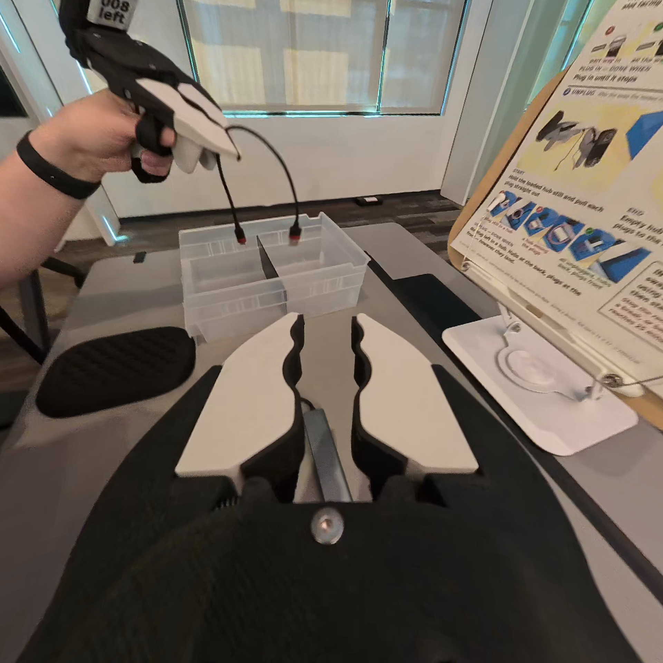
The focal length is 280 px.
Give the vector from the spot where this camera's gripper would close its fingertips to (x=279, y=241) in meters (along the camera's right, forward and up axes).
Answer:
(-0.108, 0.436, 0.181)

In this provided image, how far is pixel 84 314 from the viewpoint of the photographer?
0.48m

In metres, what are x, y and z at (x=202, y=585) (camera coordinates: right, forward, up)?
(-0.020, 0.043, -0.039)

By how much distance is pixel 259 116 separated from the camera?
2.29m

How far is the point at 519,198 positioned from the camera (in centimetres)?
32.6

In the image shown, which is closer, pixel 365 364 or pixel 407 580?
pixel 407 580

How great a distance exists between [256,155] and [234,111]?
0.33 m

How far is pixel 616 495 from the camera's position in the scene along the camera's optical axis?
0.976 feet

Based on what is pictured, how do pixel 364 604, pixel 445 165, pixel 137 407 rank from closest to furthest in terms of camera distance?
pixel 364 604, pixel 137 407, pixel 445 165

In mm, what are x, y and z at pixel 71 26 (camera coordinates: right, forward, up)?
(-224, 241, 264)

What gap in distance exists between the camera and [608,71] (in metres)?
0.26

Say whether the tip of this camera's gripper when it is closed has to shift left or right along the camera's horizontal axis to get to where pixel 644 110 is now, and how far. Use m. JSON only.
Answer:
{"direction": "right", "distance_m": 0.270}

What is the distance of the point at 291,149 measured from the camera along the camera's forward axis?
252.1cm

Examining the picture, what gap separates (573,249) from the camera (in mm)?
276

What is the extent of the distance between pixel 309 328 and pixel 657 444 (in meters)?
0.48

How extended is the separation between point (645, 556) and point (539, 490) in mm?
366

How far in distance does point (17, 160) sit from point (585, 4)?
460.7 centimetres

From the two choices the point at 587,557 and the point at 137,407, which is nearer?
the point at 587,557

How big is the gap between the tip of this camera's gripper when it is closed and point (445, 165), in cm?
374.4

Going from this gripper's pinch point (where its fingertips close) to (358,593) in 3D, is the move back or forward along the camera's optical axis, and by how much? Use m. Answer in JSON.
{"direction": "back", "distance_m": 0.103}

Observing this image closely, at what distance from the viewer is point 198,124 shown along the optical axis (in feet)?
0.83

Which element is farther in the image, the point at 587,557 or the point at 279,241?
the point at 279,241

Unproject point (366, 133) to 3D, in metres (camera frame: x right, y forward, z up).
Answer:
(0.334, 2.651, 1.884)

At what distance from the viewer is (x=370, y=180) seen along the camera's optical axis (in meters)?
2.94

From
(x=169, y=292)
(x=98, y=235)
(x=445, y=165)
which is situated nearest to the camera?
(x=169, y=292)

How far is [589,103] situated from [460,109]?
3.39 metres

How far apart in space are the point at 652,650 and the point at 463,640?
14.10 inches
